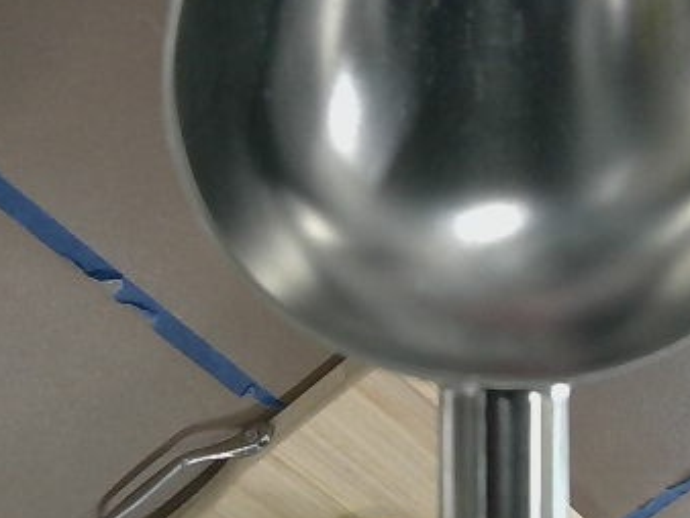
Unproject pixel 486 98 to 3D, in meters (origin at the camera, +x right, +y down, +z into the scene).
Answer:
(0.015, -0.017, 0.099)

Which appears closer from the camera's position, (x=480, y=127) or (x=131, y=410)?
(x=480, y=127)

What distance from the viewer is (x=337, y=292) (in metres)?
0.106

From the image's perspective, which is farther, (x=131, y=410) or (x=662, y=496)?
(x=662, y=496)

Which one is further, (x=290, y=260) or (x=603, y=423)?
(x=603, y=423)

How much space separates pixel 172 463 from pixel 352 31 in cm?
32.1

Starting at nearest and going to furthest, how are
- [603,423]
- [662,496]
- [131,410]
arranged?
[131,410] → [603,423] → [662,496]

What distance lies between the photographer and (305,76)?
0.105 meters

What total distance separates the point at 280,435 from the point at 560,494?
297mm

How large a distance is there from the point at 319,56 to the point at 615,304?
0.139 ft

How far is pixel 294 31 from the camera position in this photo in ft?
0.347

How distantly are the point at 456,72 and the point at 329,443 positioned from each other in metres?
0.307

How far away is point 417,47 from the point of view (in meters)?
0.101

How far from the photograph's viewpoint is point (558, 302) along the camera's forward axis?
0.100 m

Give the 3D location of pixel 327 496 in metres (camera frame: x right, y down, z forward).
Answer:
(-0.007, 0.102, 0.404)

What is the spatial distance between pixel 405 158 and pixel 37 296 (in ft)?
0.946

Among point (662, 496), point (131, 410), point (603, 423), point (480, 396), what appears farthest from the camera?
point (662, 496)

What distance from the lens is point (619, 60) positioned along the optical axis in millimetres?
102

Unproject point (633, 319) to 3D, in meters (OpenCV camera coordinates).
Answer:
(0.032, 0.007, 0.104)

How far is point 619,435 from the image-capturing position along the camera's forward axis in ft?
1.417

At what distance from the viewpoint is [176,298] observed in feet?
1.211

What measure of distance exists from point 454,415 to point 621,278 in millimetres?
24

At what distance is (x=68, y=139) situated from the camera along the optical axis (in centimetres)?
33.5
